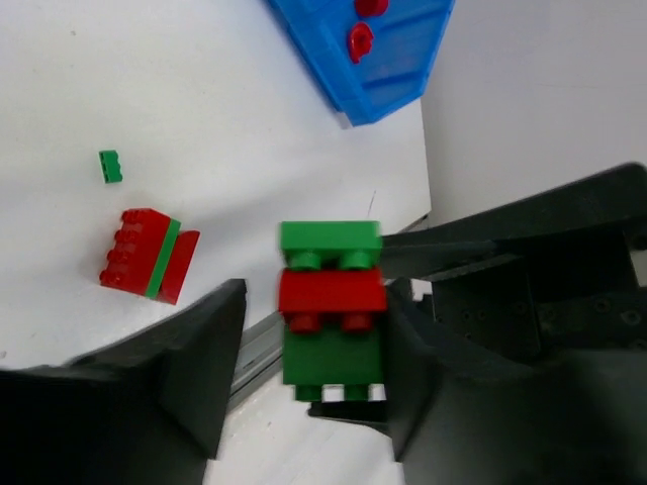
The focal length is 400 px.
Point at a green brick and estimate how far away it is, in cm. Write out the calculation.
Pixel: (329, 356)
Endpoints: (283, 363), (380, 363)
Span in pixels = 380 − 283 = 97 px
Real span ≈ 3.0 cm
Depth = focal length × real span ÷ span in pixels = 400 × 3.0 ÷ 97 = 12.4 cm
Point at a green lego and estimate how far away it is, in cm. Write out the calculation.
Pixel: (349, 245)
Endpoints: (280, 246), (381, 246)
Span in pixels = 381 − 280 = 101 px
Real span ≈ 3.1 cm
Depth = focal length × real span ÷ span in pixels = 400 × 3.1 ÷ 101 = 12.3 cm
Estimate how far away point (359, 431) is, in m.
0.600
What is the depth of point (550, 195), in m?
0.146
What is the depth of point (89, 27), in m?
0.284
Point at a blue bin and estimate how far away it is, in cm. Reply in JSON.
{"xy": [369, 90], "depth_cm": 52.5}
